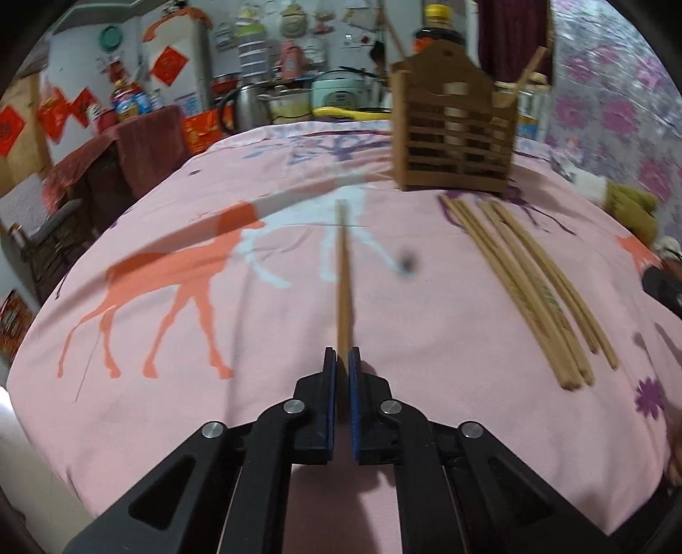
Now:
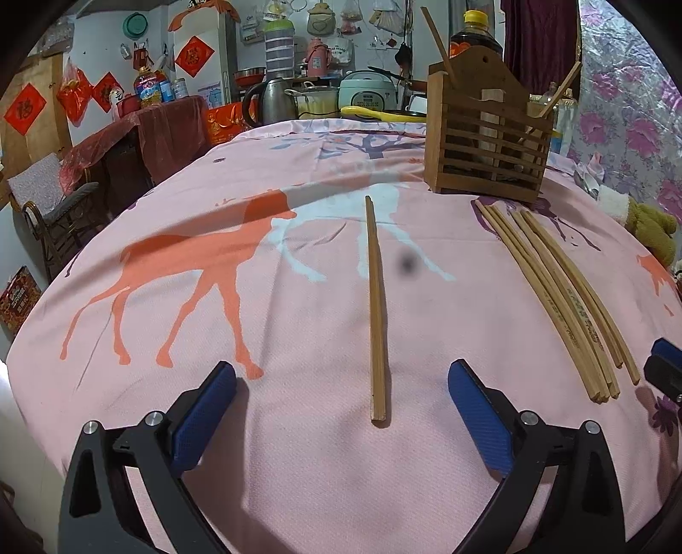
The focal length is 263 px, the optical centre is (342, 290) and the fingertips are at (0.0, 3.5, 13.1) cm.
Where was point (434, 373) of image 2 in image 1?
[397, 368]
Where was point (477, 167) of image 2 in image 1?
[443, 161]
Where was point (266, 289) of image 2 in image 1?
[236, 298]
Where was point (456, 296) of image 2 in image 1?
[420, 293]
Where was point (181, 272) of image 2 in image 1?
[161, 287]
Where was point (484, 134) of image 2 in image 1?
[449, 128]
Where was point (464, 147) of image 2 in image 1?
[429, 143]
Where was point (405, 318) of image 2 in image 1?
[370, 317]
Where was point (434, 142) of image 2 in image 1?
[399, 141]
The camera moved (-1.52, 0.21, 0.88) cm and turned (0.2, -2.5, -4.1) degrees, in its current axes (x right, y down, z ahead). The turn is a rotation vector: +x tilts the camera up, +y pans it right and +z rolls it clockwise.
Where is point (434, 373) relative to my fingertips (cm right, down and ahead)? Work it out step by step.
In image 1: (397, 368)
Lens distortion: too large to triangulate
Estimated depth ≈ 11.3 cm
Right of the camera ≈ 4.3 cm
Down from the camera ≈ 3.9 cm
From the fingertips = (right, down, depth) − fingertips = (4.3, 3.9, 11.3) − (0.0, 3.5, 13.1) = (4.3, 0.4, -1.8) cm
Between the fingers? maybe
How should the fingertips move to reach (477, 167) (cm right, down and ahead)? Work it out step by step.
In image 1: (443, 161)
Lens distortion: too large to triangulate
Estimated depth ≈ 23.4 cm
Right of the camera ≈ 14.6 cm
Down from the camera ≈ -13.3 cm
From the fingertips = (right, down, depth) − fingertips = (14.6, -13.3, 23.4) − (0.0, 3.5, 13.1) = (14.6, -16.8, 10.3) cm
Between the fingers? no
